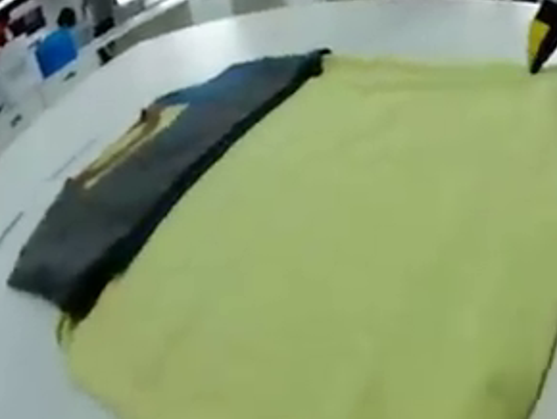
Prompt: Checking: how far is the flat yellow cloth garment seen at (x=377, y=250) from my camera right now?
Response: The depth is 7.0in.

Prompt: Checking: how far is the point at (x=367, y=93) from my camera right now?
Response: The depth is 12.2in.

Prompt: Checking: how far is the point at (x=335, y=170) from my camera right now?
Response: The depth is 9.3in.

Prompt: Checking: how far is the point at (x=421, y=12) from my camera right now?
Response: The depth is 20.0in.

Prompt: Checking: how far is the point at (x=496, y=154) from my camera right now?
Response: The depth is 8.1in.

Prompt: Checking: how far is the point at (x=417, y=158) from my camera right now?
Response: The depth is 8.7in.

